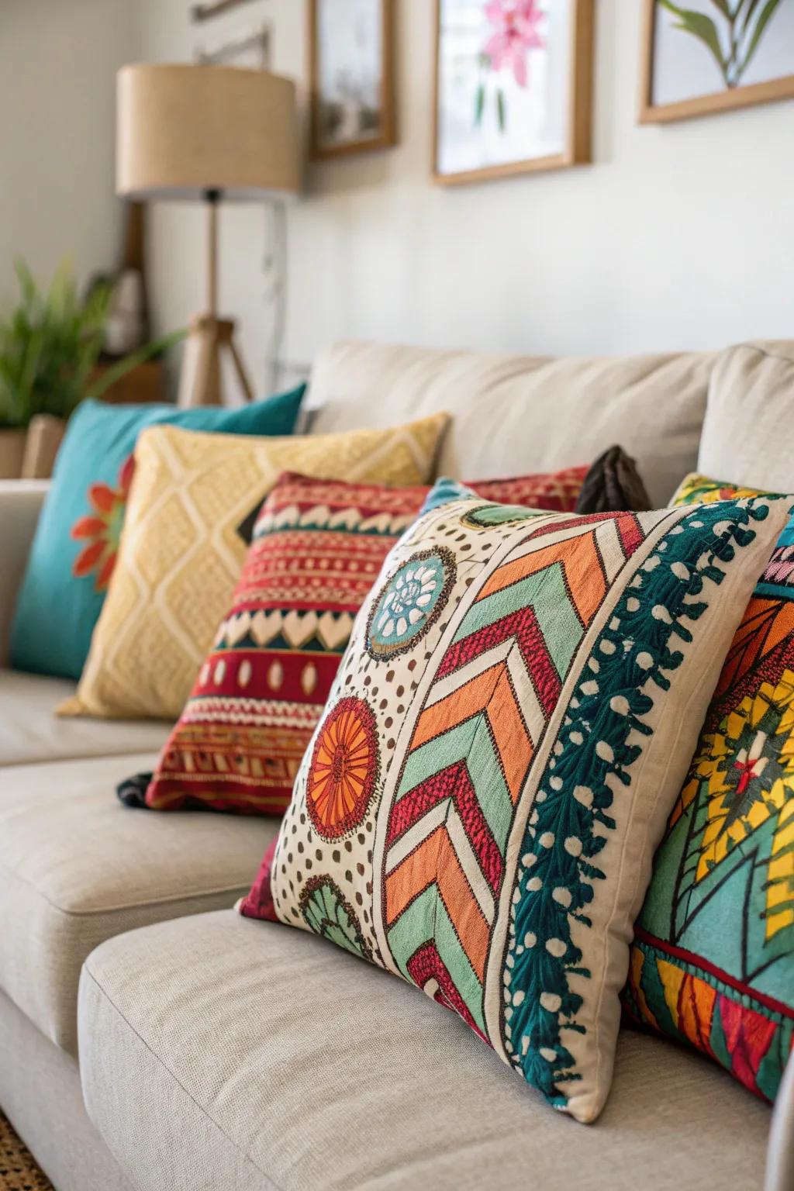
Prompt: If you measured the teal throw pillow seen at x=101, y=521 with a tape, what would you get along its longest side, in m? Number only.
Response: 0.56

Prompt: which one is more distant the multicolored geometric pillow seen at x=517, y=764 or the teal throw pillow seen at x=101, y=521
Response: teal throw pillow

Prompt: What's the spatial distance between the multicolored geometric pillow seen at x=517, y=764 and the yellow textured pillow seen at x=208, y=549, in m? Number only.
Response: 0.87

